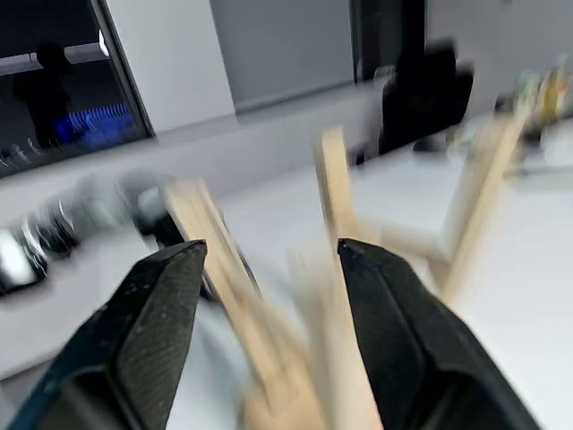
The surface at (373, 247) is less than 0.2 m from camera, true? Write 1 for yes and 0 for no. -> 1
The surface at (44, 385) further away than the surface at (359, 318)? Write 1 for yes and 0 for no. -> 0
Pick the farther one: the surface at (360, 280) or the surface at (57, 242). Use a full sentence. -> In terms of distance to the camera, between the surface at (360, 280) and the surface at (57, 242) the larger belongs to the surface at (57, 242).
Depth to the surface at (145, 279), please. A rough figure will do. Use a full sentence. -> From the lens, the surface at (145, 279) is about 0.07 m away.
